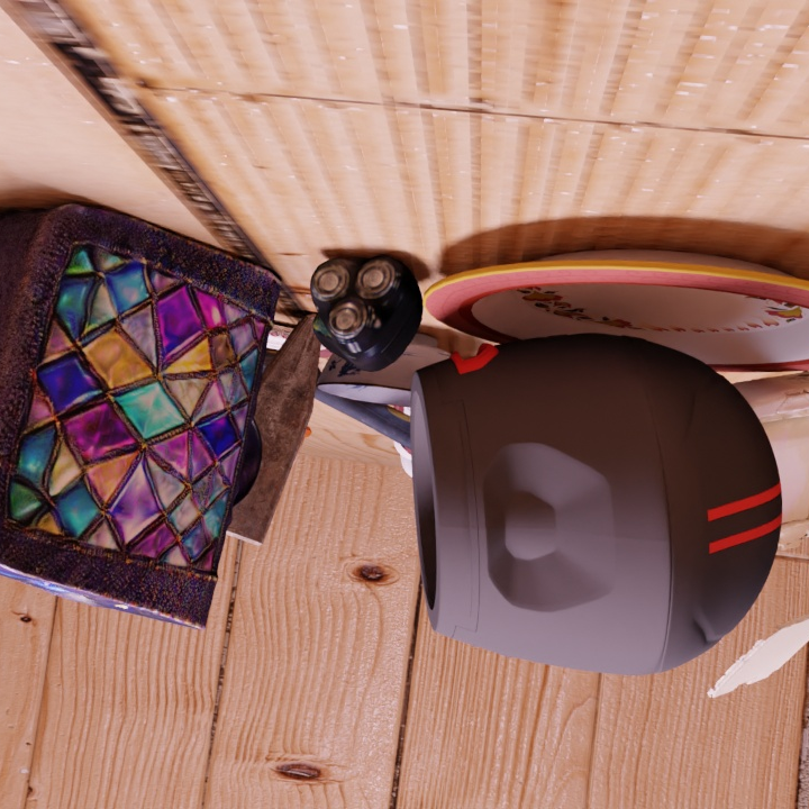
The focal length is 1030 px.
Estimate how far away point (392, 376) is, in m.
0.713
